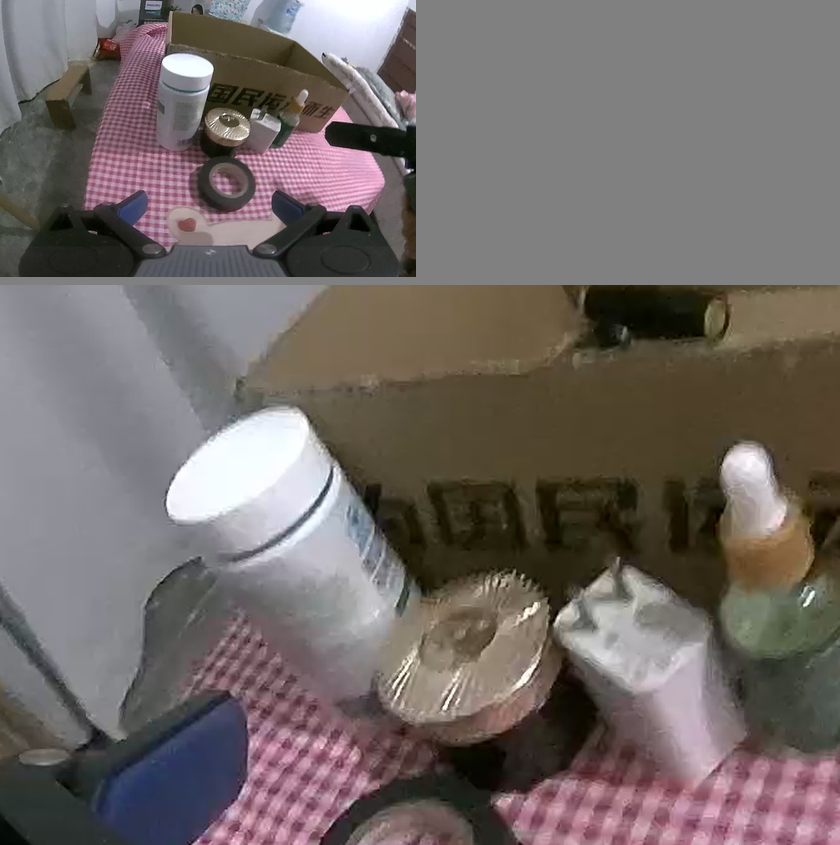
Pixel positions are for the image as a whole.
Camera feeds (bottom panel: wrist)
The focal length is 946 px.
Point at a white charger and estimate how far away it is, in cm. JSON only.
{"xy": [654, 676], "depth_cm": 23.7}
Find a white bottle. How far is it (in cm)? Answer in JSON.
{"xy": [292, 556], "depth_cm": 27.3}
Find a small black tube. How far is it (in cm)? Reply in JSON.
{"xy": [654, 312], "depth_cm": 43.8}
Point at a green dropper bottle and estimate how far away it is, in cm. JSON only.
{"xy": [780, 619], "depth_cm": 22.2}
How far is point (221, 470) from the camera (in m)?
0.280
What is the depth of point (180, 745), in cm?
10.3
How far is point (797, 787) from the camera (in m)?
0.246
